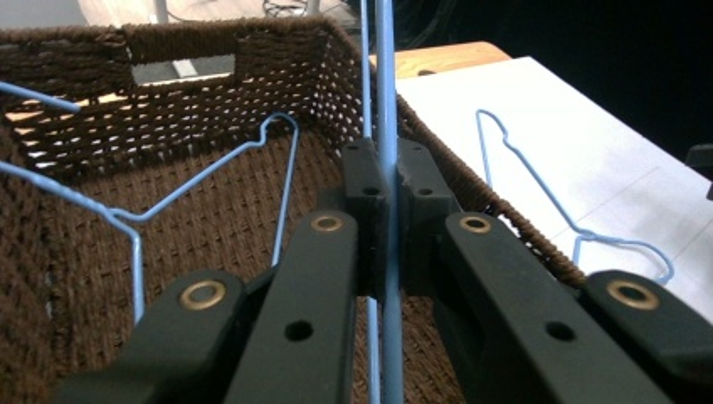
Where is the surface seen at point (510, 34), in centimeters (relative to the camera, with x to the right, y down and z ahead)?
(55.2, -59.1, 128.2)

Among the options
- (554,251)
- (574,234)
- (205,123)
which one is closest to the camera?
(554,251)

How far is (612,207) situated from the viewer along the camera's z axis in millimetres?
450

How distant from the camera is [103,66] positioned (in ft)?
0.844

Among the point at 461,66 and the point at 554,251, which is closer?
the point at 554,251

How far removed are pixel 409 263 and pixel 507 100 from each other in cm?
55.8

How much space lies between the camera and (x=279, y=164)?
0.356 m

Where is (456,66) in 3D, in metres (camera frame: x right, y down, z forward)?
(0.183, -0.242, 0.651)

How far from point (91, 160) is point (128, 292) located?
126 millimetres

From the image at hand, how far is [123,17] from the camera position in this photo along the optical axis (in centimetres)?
166.7

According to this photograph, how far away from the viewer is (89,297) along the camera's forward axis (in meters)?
0.238

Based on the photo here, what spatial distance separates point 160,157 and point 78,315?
14.9 centimetres

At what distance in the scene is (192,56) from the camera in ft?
0.940

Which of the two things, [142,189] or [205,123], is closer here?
[142,189]

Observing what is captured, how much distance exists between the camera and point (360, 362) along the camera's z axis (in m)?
0.252

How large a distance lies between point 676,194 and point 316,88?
0.517 m

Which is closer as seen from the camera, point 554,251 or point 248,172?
point 554,251

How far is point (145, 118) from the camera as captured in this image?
30.2 cm

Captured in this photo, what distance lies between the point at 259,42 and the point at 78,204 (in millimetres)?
192

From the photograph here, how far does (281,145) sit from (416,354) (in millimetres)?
234

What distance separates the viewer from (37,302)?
20.6 centimetres

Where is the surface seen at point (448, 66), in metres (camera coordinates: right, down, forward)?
(0.165, -0.239, 0.643)

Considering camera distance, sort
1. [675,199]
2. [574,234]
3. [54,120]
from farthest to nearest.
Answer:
1. [675,199]
2. [574,234]
3. [54,120]
